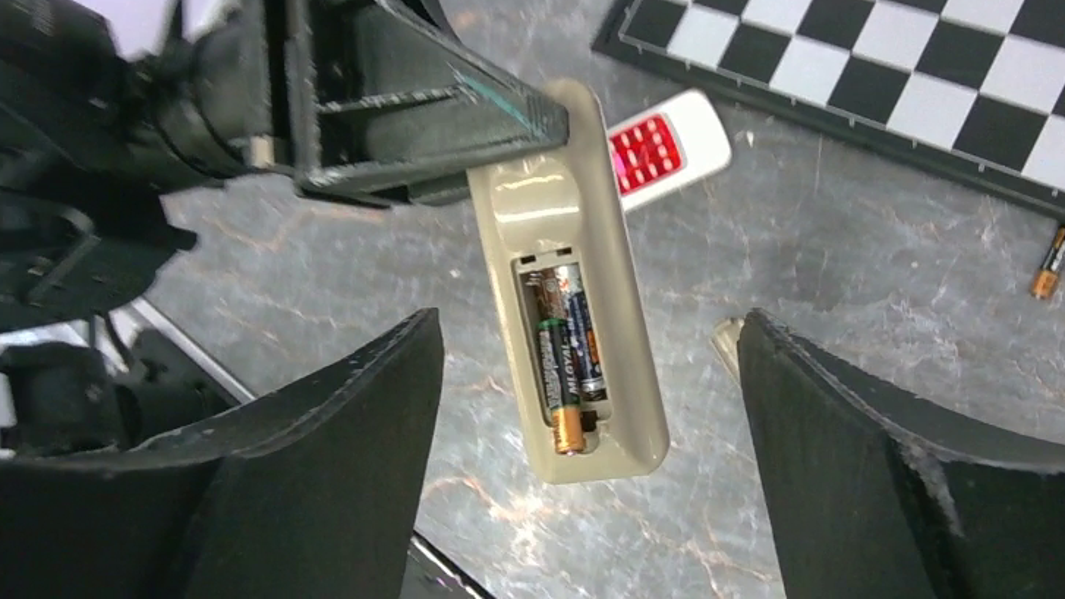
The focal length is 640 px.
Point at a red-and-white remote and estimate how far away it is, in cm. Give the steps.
Location: (661, 148)
Edges: (648, 110), (682, 188)
Apparent size = sqrt((682 - 648)**2 + (188 - 110)**2) = 85 px
Physical size ~ 5.6 cm
Distance = focal length * physical size / apparent size = 640 * 5.6 / 85 = 42.2 cm
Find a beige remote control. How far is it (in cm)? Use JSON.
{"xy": [566, 262], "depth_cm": 20.1}
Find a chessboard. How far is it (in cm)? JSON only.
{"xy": [976, 28], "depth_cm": 34.7}
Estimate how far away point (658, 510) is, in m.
0.373
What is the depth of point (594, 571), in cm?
37.7
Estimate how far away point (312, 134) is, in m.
0.198
